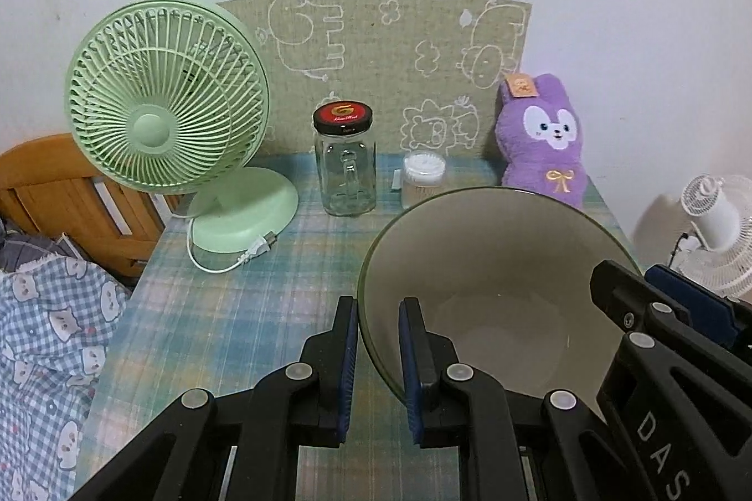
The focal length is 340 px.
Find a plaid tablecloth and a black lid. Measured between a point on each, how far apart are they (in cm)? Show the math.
Plaid tablecloth: at (262, 301), depth ≈ 36.4 cm
Black lid: at (344, 118), depth ≈ 38.4 cm
Gap across the image ≈ 23.1 cm
Depth gap = 38.4 − 36.4 = 2.0 cm
Distance = √(gap across the image² + depth gap²) = √(23.1² + 2.0²) = 23.2 cm
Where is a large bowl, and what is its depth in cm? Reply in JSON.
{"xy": [483, 263], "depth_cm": 16.2}
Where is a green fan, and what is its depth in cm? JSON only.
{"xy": [168, 119], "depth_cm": 24.2}
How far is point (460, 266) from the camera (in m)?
0.160
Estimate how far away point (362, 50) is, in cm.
44.2
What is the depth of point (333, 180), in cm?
41.6
